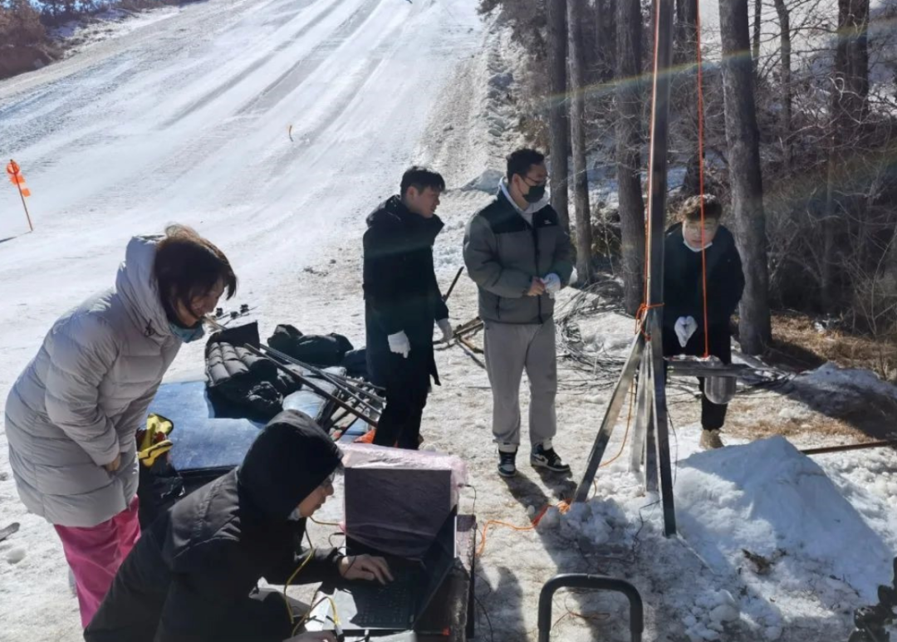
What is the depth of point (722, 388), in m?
4.629
